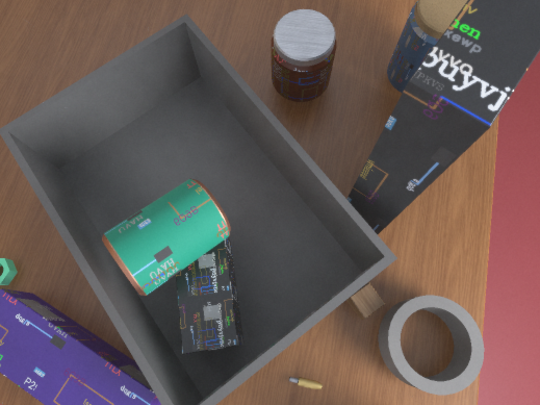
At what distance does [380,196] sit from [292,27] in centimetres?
24.6

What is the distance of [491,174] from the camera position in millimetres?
570

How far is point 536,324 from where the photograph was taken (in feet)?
4.551

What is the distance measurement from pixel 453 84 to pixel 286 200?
31.8 cm

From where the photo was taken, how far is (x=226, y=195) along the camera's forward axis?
0.565 meters

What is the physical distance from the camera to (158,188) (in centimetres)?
56.9

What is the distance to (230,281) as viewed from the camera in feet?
1.498

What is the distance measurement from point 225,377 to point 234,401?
2.8cm

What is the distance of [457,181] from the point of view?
56.8 cm

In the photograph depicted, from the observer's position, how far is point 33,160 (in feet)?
1.598

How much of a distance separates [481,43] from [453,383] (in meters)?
0.349

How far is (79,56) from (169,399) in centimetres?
51.8

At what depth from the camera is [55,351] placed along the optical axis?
1.471 ft

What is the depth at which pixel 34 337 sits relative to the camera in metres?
0.453

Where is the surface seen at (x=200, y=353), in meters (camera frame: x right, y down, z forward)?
(-0.084, 0.181, 0.507)

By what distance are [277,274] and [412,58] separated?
1.061 ft

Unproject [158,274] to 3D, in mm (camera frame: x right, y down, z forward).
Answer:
(-106, 68, 396)

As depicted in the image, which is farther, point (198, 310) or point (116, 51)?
point (116, 51)

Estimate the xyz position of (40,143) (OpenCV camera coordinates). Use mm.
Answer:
(-288, -74, 516)
